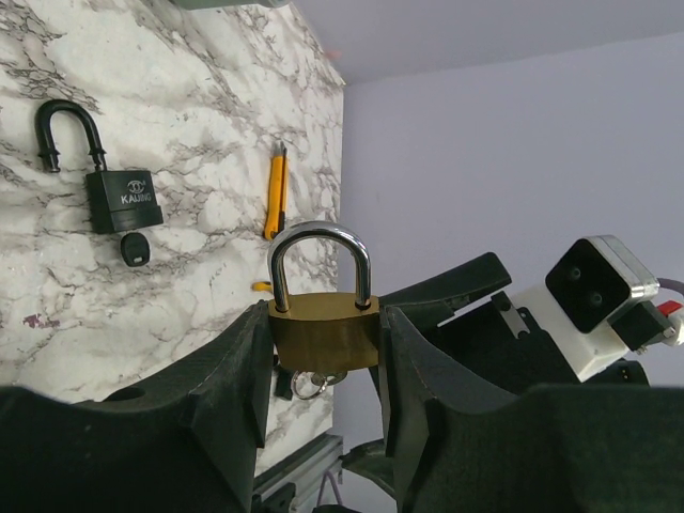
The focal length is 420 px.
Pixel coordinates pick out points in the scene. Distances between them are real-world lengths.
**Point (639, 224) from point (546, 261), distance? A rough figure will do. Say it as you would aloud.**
sixteen centimetres

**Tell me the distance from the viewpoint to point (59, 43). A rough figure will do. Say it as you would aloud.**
thirty centimetres

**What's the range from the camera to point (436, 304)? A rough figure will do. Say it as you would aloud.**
twenty-two centimetres

